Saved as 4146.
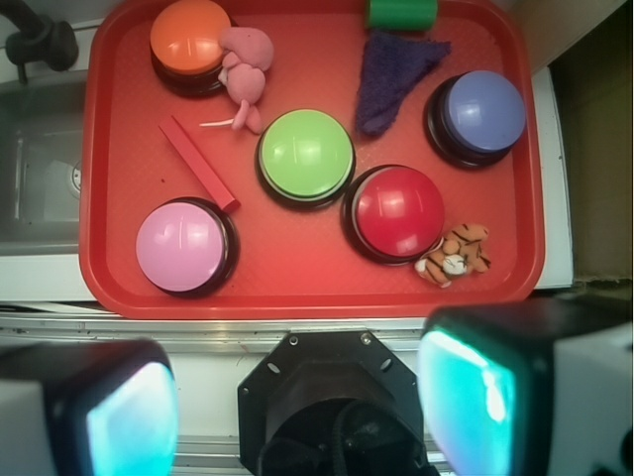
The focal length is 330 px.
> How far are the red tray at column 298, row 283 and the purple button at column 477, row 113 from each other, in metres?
0.210
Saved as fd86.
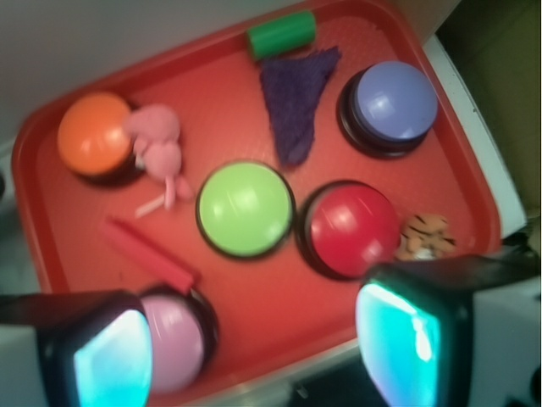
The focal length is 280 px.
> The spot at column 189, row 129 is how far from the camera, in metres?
0.267
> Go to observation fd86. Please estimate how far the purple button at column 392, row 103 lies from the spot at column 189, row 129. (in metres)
0.183
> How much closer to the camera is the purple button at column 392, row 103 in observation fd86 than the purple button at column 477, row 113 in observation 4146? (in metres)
0.037
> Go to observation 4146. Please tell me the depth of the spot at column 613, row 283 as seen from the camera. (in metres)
0.275
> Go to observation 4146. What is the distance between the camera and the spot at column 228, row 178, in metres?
0.296
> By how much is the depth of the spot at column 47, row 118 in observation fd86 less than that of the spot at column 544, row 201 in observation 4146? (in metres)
0.044
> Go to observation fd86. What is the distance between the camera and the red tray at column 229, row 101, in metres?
0.270
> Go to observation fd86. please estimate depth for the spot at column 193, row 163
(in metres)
0.263
